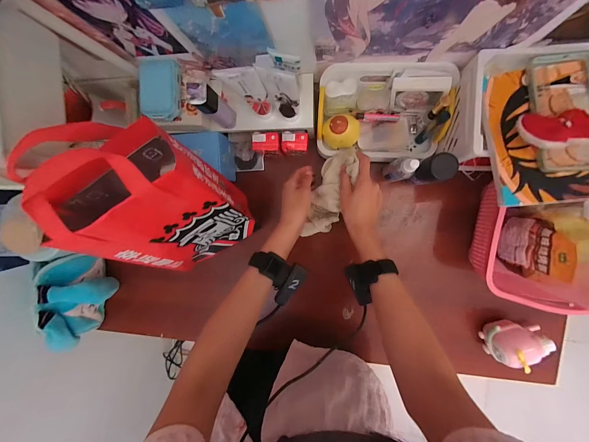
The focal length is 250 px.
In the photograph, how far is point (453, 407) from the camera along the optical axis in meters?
0.284

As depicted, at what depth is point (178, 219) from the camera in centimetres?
35.9

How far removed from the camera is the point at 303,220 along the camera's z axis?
410 millimetres

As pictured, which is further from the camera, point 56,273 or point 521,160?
point 56,273

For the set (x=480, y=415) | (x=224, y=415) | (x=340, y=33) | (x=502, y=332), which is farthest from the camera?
(x=502, y=332)

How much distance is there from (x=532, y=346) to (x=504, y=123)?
1.295 feet

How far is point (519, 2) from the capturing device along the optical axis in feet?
0.901

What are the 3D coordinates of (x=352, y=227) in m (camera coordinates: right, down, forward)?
(0.098, 0.011, 0.425)

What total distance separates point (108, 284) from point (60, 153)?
453 mm

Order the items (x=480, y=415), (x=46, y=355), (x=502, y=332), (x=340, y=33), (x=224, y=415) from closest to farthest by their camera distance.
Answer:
1. (x=480, y=415)
2. (x=340, y=33)
3. (x=224, y=415)
4. (x=502, y=332)
5. (x=46, y=355)

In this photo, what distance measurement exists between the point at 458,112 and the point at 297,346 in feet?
1.702

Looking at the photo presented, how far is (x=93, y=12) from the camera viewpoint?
1.030 ft

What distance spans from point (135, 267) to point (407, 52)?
2.431ft

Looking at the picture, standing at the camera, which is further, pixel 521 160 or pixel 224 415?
pixel 224 415

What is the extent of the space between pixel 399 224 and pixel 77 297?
0.729 m

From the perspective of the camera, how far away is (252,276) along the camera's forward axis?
35.3 centimetres

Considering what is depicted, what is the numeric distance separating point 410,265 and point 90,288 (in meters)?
0.727

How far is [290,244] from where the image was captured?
398 mm

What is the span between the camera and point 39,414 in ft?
2.023

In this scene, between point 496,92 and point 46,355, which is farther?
point 46,355

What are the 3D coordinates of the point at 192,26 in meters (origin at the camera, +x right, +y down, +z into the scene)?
(-0.136, -0.260, 0.334)

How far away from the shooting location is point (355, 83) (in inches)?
17.31

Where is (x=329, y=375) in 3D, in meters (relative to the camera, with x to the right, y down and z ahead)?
(0.059, 0.259, 0.418)
